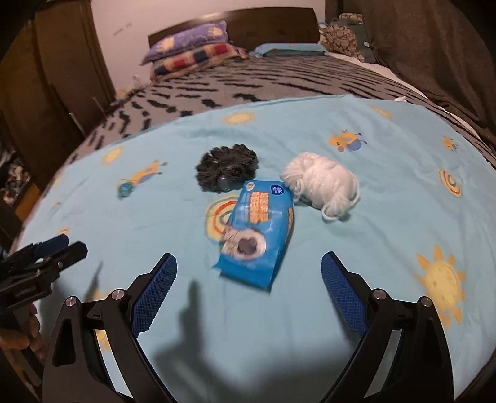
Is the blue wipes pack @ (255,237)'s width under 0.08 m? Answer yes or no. Yes.
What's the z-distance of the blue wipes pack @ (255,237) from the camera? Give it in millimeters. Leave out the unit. 133
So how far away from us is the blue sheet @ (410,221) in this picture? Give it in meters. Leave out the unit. 0.118
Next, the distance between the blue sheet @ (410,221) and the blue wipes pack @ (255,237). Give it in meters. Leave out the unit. 0.135
